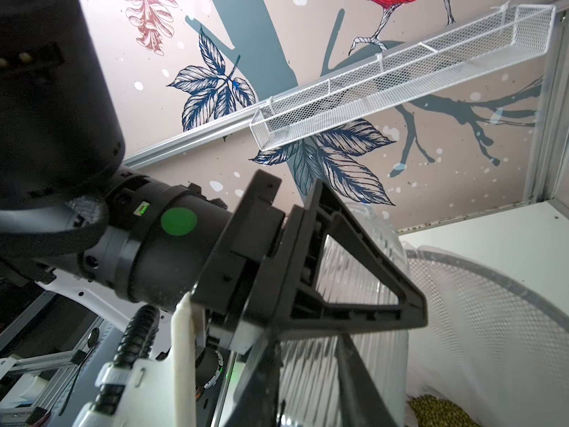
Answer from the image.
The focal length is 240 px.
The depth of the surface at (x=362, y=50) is 42.9 cm.
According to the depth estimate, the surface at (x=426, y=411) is 30.4 cm from the camera.
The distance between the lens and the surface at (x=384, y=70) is 40.2 cm.
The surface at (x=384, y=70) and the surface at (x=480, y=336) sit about 39.1 cm from each other.
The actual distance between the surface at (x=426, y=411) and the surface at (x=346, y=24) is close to 57.3 cm.
